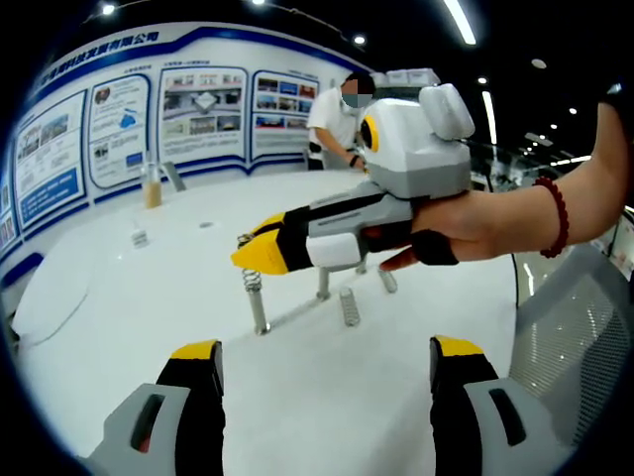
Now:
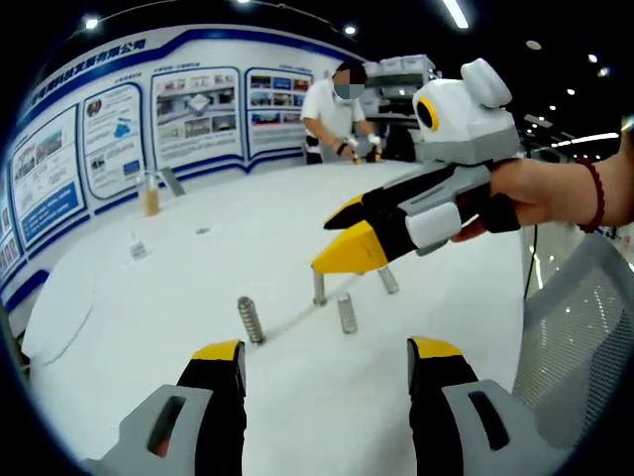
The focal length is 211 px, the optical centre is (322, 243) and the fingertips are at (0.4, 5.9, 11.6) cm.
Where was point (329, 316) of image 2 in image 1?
[331, 309]
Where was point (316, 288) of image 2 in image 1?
[320, 282]
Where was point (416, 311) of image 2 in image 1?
[414, 310]
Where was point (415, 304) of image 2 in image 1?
[413, 303]
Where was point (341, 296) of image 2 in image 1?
[343, 291]
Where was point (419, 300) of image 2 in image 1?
[417, 300]
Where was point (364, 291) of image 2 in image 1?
[365, 288]
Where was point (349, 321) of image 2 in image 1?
[351, 315]
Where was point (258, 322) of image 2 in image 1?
[262, 311]
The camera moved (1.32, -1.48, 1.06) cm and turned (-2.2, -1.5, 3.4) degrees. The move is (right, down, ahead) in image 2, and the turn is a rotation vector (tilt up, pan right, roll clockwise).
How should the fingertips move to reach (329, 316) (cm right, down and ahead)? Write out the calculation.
In image 1: (331, 309)
Lens distortion: small
With the camera's turn undone = (331, 309) rotated by (2.2, 1.5, -3.4) degrees = (340, 300)
Disparity in y = 300 - 316 = -16 px
Pixels from centre = 300 - 243 = 57 px
Depth = (focal length × move down - pixels from centre × move ahead) / disparity = (211 × (-1.48) - 57 × 1.06) / (-16) = (-312.28 - 60.42) / (-16) = -372.7 / (-16) = 23.3 cm
Right of the camera ≈ 0.8 cm
Down from the camera ≈ 8.5 cm
From the fingertips = (right, down, depth) - fingertips = (0.8, 8.5, 23.3) - (0.4, 5.9, 11.6) = (0.4, 2.6, 11.7) cm
Would the fingertips close on that exact spot? no
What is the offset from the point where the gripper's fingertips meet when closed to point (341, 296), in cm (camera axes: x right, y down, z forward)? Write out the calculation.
In image 1: (343, 291)
Lens distortion: small
With the camera's turn undone = (343, 291) rotated by (2.2, 1.5, -3.4) degrees = (351, 281)
Disparity in y = 281 - 296 = -15 px
Pixels from centre = 281 - 243 = 38 px
Depth = (focal length × move down - pixels from centre × move ahead) / disparity = (211 × (-1.48) - 38 × 1.06) / (-15) = (-312.28 - 40.28) / (-15) = -352.56 / (-15) = 23.5 cm
Right of the camera = (x - centre x) × depth / focal length = (341 - 322) × 23.5 / 211 = 2.1 cm
Down from the camera = (y - centre y) × depth / focal length = (296 - 243) × 23.5 / 211 = 5.9 cm
From the fingertips = (right, down, depth) - fingertips = (2.1, 5.9, 23.5) - (0.4, 5.9, 11.6) = (1.7, 0.0, 11.9) cm
Would the fingertips close on that exact spot? no
